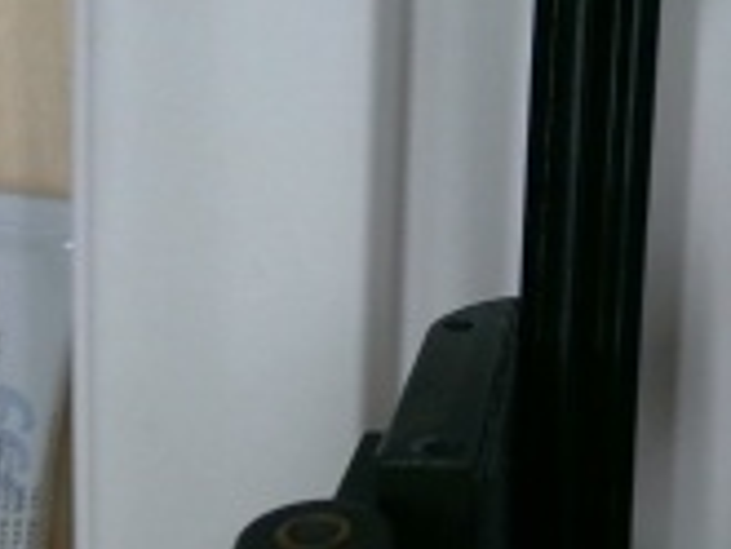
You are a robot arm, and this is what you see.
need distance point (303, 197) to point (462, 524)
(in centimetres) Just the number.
5.9
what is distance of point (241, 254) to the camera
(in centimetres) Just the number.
12.0
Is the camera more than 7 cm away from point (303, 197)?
Yes.
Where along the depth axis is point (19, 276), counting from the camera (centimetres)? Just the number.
26.1
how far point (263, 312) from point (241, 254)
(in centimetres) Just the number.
0.7
